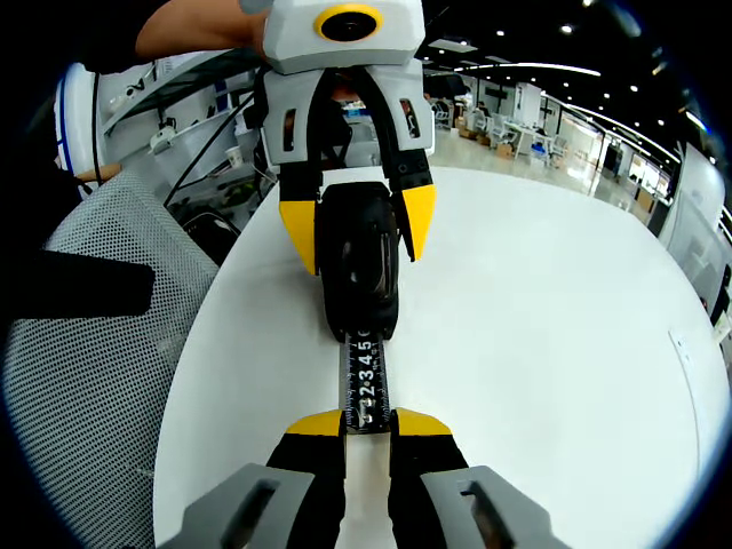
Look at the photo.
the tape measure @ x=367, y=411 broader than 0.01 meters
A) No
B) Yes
B

